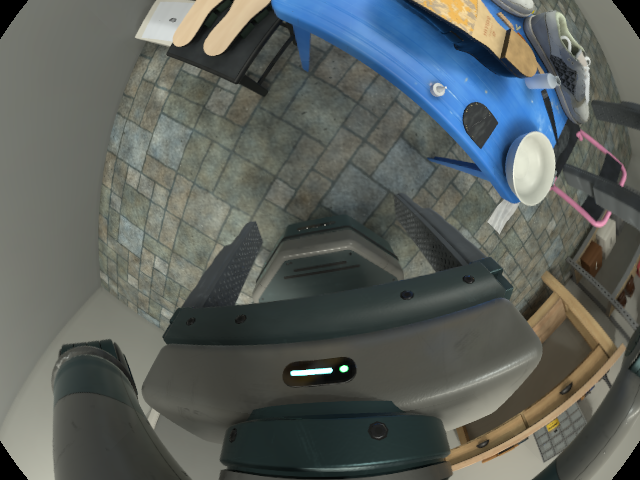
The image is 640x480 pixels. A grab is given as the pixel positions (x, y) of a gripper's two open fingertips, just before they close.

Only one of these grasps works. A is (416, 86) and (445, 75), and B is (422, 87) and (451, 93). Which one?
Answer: B

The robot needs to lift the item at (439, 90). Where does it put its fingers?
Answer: [[432, 77], [441, 102]]

